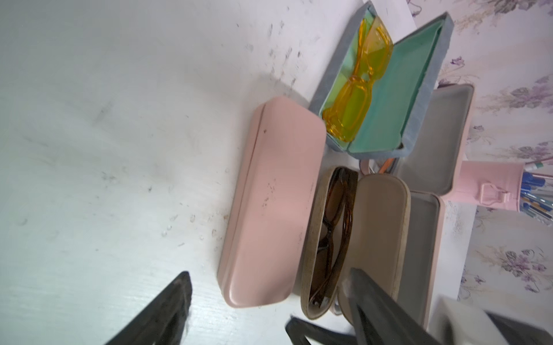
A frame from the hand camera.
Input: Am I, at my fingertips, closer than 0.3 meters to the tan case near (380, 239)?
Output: yes
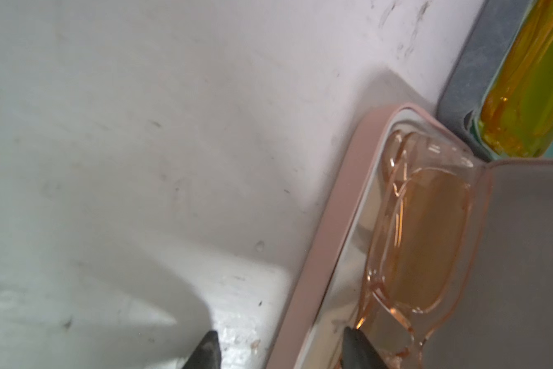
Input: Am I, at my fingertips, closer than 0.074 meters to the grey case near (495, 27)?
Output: no
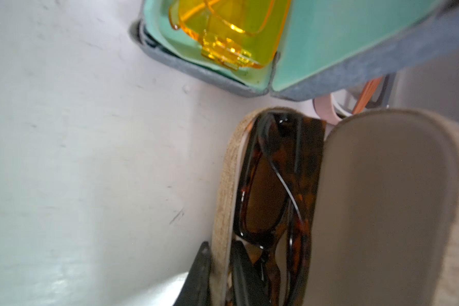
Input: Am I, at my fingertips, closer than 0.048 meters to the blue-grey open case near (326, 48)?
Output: no
